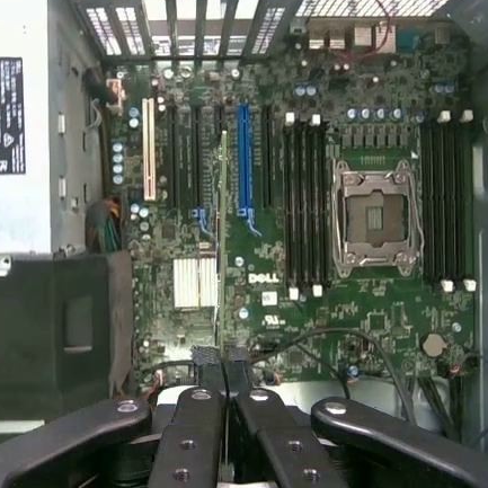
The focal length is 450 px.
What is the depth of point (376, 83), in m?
0.392
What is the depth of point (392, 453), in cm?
8.7
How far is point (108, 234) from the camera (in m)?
0.352
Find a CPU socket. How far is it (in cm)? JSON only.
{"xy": [376, 219], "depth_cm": 39.2}
